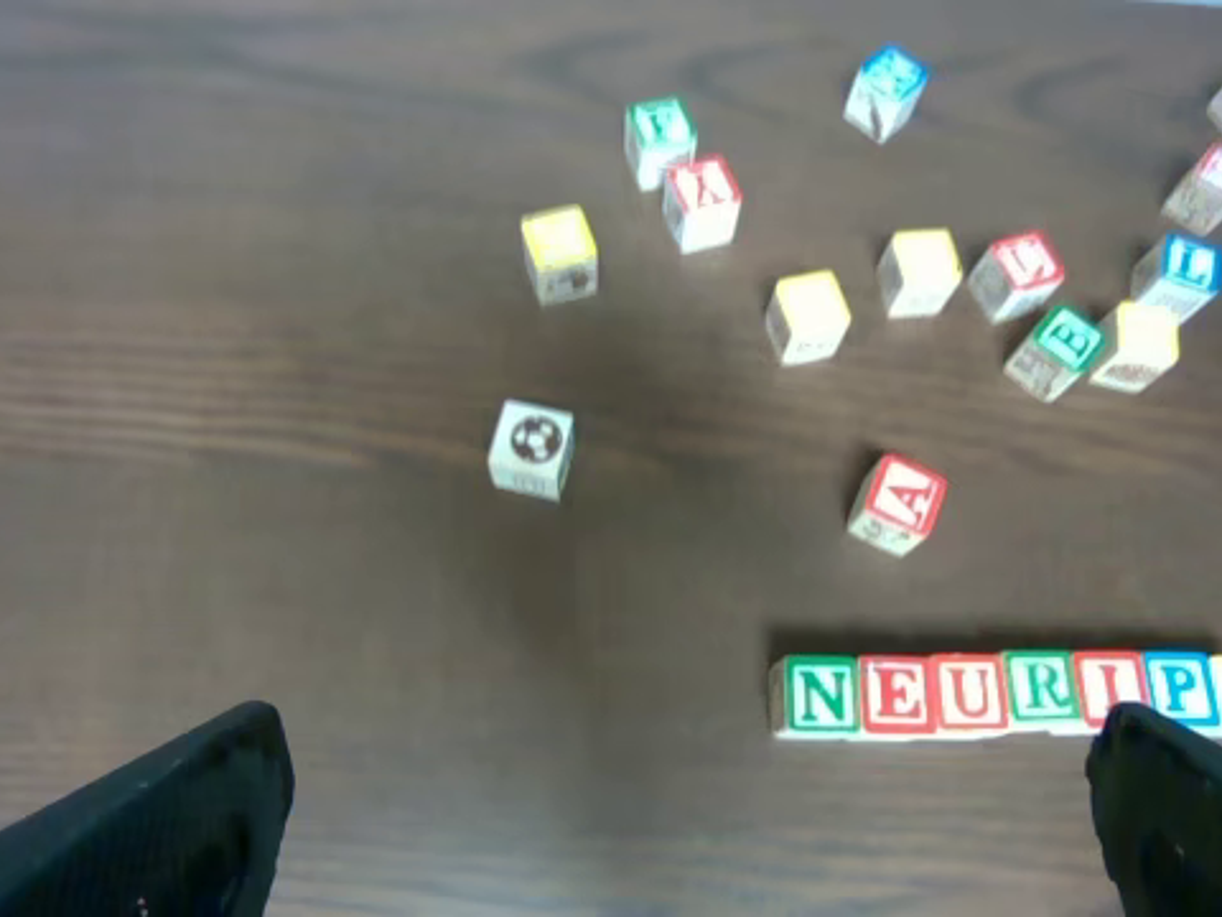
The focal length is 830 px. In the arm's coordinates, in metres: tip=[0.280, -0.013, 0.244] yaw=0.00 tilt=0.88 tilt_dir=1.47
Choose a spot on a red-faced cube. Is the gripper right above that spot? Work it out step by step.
Red-faced cube: pixel (703, 189)
Spot straight below the gripper: (605, 805)
Gap right in the picture: about 0.036 m
Gap up in the picture: about 0.283 m
Picture right, in the arm's axes = (cos(yaw), sin(yaw)) = (cos(0.00), sin(0.00)) = (1.000, 0.000)
Picture up, in the arm's axes = (-sin(yaw), cos(yaw)) = (0.000, 1.000)
Move = gap right * picture right + gap up * picture up = 0.036 * (1.000, 0.000) + 0.283 * (0.000, 1.000) = (0.036, 0.283) m
Target = tip + move = (0.280, -0.013) + (0.036, 0.283) = (0.316, 0.270) m
Length of the move = sqrt(0.036^2 + 0.283^2) = 0.285 m
Lined up (within 0.02 m)? 0.285 >= 0.02, so no
